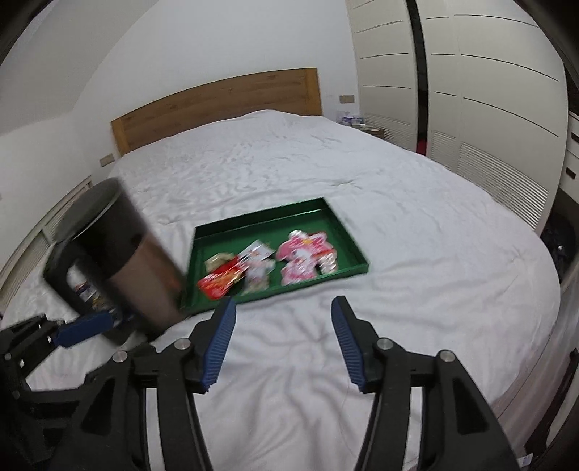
**Which is at less depth: point [147, 234] or point [234, 185]?**
point [147, 234]

**Point [235, 205] — depth, in inches?**
22.2 in

**What's the as-the-crow-flies distance from point [109, 236] to point [147, 234], in inches?**
2.9 in

**Does point [132, 367] or point [109, 236] sit farther from the camera?**
point [109, 236]

